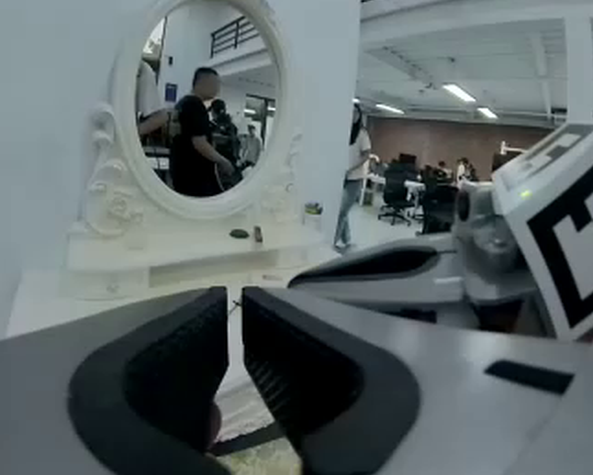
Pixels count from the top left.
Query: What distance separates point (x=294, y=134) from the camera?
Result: ~36.9 inches.
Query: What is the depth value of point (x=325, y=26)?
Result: ~36.4 inches.
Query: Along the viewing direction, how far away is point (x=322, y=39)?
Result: ~36.7 inches.
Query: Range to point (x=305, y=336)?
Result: ~3.3 inches.
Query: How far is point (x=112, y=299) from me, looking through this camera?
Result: ~21.6 inches.
